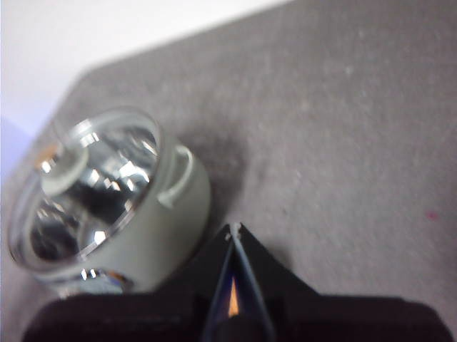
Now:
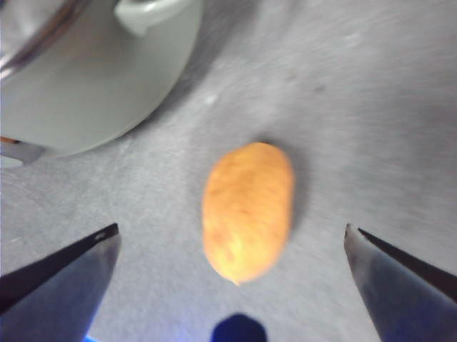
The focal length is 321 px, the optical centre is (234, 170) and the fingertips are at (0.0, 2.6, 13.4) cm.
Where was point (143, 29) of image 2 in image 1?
[171, 204]
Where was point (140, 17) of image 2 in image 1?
[169, 199]
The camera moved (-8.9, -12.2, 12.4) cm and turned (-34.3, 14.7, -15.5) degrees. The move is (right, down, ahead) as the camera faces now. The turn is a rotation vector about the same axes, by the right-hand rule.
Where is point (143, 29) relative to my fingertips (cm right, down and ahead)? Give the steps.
In image 1: (171, 204)
Lens distortion: small
With the camera's turn undone = (171, 204) rotated by (34.3, -14.7, 15.5) degrees = (81, -47)
Disparity in y = -47 - 29 = -76 px
Pixels from centre = -47 - 170 = -217 px
Depth = (focal length * move down - pixels from centre * move ahead) / disparity = (321 * (-12.2) - (-217) * 12.4) / (-76) = (-3916.2 - (-2690.8)) / (-76) = -1225.4 / (-76) = 16.1 cm
Right of the camera = (x - centre x) * depth / focal length = (143 - 234) * 16.1 / 321 = -4.6 cm
Down from the camera = (y - centre y) * depth / focal length = (29 - 170) * 16.1 / 321 = -7.1 cm
Offset = (right, down, depth) - fingertips = (-4.6, -7.1, 16.1) - (0.0, 2.6, 13.4) = (-4.6, -9.7, 2.7) cm
If I closed now, would that point be between the fingertips? no
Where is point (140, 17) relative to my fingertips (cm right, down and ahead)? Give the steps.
In image 1: (169, 199)
Lens distortion: small
With the camera's turn undone = (169, 199) rotated by (34.3, -14.7, 15.5) degrees = (79, -55)
Disparity in y = -55 - 17 = -72 px
Pixels from centre = -55 - 170 = -225 px
Depth = (focal length * move down - pixels from centre * move ahead) / disparity = (321 * (-12.2) - (-225) * 12.4) / (-72) = (-3916.2 - (-2790)) / (-72) = -1126.2 / (-72) = 15.6 cm
Right of the camera = (x - centre x) * depth / focal length = (140 - 234) * 15.6 / 321 = -4.6 cm
Down from the camera = (y - centre y) * depth / focal length = (17 - 170) * 15.6 / 321 = -7.4 cm
Offset = (right, down, depth) - fingertips = (-4.6, -7.4, 15.6) - (0.0, 2.6, 13.4) = (-4.6, -10.0, 2.2) cm
If I closed now, would that point be between the fingertips? no
